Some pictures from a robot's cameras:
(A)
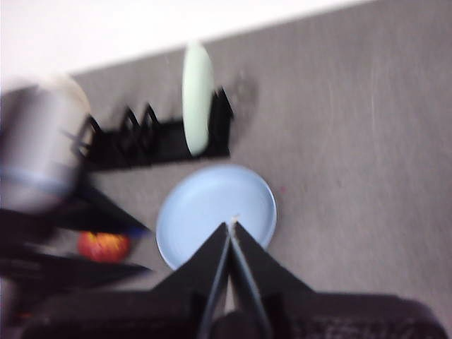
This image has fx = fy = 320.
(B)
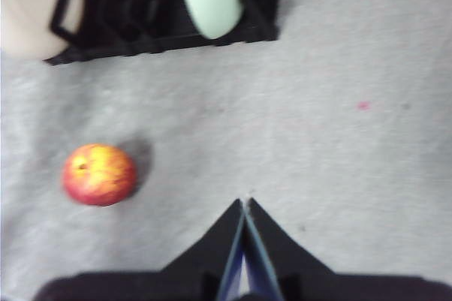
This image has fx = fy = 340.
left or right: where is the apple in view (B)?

left

